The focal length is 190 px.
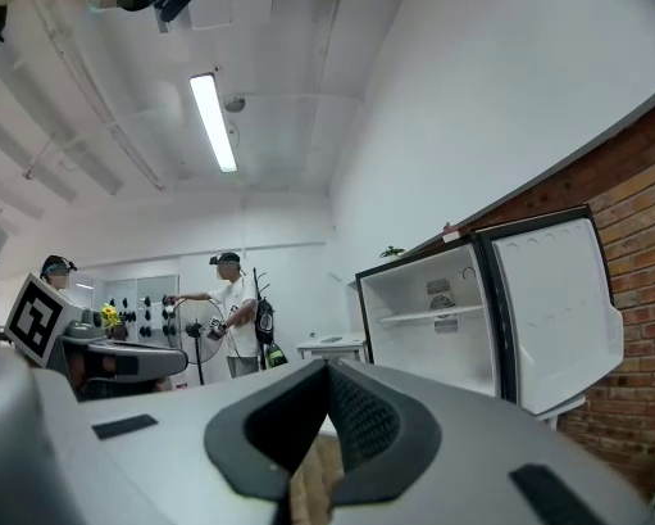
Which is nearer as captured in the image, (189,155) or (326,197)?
(189,155)

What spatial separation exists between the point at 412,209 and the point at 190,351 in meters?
2.825

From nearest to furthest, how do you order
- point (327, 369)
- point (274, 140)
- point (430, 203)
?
point (327, 369)
point (430, 203)
point (274, 140)

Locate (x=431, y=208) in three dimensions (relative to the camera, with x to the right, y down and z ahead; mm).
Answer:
(645, -336, 1102)

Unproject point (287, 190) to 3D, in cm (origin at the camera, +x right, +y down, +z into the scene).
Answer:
(-68.7, -124.9, 321.0)

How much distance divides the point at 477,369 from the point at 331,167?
293.9cm

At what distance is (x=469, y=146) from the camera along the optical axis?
0.743 m

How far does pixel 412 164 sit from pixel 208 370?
10.659 feet

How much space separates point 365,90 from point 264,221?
2.260 meters

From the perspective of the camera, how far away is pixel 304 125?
202.3cm

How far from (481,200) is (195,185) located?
12.246 ft

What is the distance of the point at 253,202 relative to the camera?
3025mm

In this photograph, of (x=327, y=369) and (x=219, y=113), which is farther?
(x=219, y=113)

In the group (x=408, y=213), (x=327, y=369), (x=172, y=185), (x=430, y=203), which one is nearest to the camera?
(x=327, y=369)

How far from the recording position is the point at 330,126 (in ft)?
6.731

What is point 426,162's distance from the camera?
1.063 meters

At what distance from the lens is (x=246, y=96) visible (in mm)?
1434

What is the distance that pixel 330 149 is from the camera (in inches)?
95.75

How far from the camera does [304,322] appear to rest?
2.671 m

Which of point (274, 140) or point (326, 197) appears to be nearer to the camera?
point (274, 140)

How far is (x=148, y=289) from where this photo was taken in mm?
2497

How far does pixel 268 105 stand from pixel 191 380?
11.727ft

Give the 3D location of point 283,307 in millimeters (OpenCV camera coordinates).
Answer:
(-620, 640, 2677)
